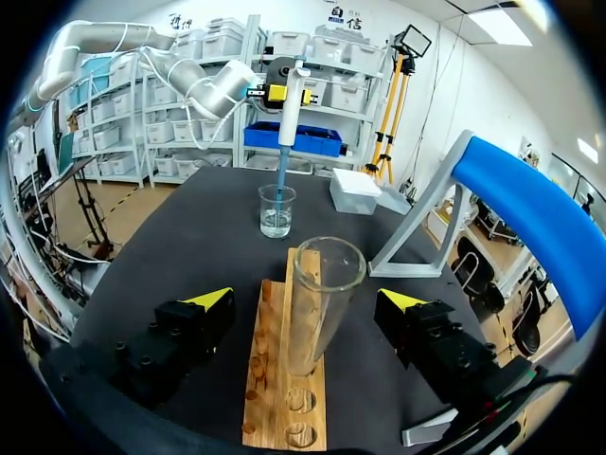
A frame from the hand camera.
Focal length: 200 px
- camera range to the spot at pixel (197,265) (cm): 28.4
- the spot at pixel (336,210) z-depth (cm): 48.3
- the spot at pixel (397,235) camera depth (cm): 28.5
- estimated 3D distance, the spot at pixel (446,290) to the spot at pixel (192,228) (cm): 51.7
